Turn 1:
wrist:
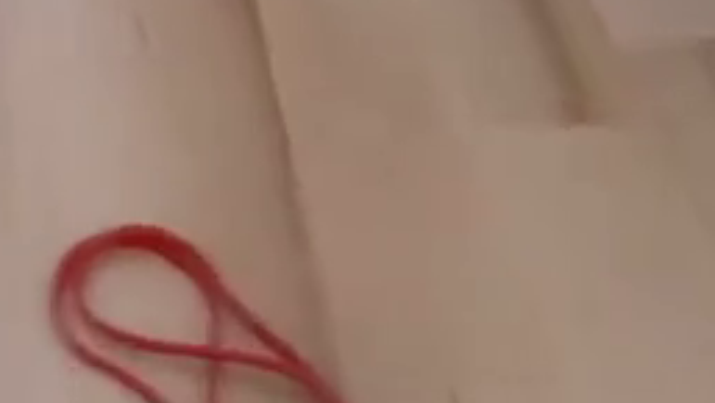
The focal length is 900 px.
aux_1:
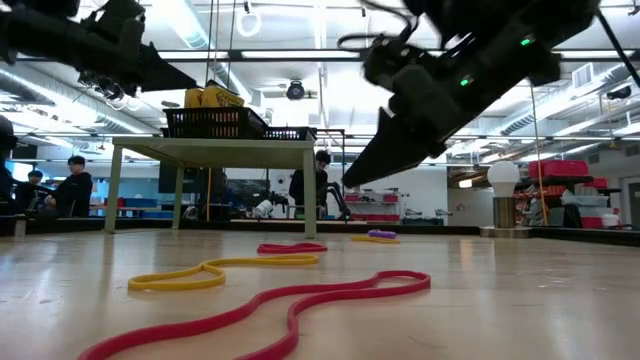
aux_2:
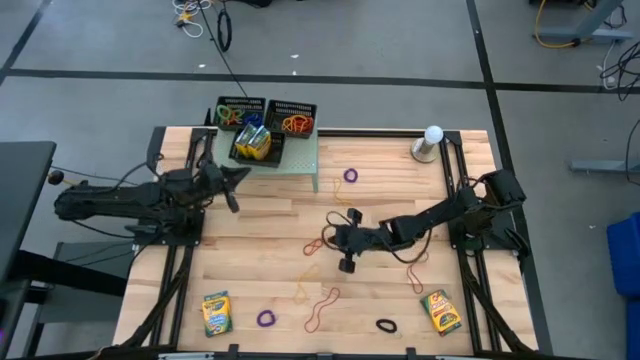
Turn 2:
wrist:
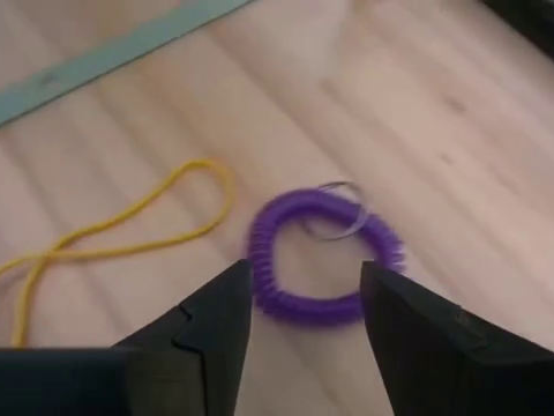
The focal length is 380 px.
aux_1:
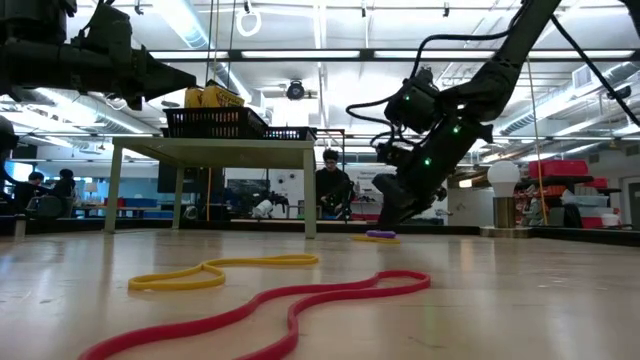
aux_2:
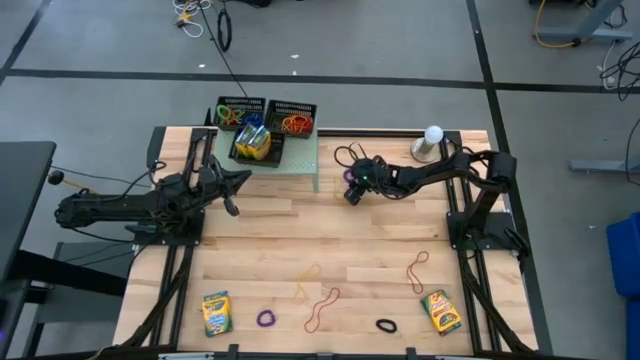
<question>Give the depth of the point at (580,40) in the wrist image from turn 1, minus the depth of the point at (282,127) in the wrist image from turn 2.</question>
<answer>10.2cm.</answer>
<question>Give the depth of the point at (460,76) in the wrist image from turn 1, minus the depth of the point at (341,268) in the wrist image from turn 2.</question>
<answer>11.1cm.</answer>
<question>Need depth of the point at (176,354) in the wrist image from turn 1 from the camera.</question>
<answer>17.9cm.</answer>
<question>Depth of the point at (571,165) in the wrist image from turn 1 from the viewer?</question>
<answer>22.7cm.</answer>
